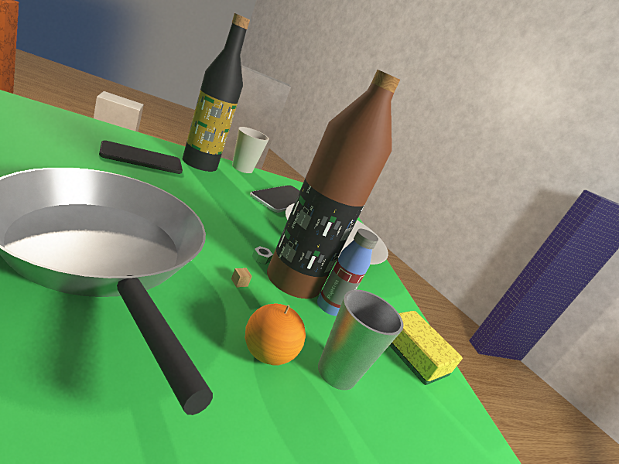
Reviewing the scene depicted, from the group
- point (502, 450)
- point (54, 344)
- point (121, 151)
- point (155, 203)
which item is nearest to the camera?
point (54, 344)

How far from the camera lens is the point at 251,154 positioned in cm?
86.4

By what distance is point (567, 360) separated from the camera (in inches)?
93.11

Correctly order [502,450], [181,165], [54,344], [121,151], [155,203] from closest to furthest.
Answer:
[54,344], [502,450], [155,203], [121,151], [181,165]

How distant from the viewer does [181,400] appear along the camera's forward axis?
0.880 ft

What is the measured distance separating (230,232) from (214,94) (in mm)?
289

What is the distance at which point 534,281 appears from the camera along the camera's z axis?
2.193 meters

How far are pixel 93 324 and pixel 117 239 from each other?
0.489 feet

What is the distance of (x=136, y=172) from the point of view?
2.231ft

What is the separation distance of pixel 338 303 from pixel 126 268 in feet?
0.897

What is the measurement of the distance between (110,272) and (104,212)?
0.134 metres

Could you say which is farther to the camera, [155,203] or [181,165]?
[181,165]

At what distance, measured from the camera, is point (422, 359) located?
489 mm

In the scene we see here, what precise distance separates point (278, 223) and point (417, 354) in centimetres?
35.0

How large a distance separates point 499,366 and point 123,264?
2534mm

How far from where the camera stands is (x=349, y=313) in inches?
15.23

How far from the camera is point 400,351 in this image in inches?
20.28

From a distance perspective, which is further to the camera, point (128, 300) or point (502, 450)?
point (502, 450)

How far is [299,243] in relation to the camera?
51.2 cm

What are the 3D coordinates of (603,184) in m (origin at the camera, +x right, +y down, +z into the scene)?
(1.711, -0.277, 2.234)

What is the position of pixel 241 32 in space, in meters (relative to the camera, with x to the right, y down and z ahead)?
(-0.127, -0.371, 0.710)

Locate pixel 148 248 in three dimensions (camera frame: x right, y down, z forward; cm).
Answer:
(-21.1, 2.2, 50.1)
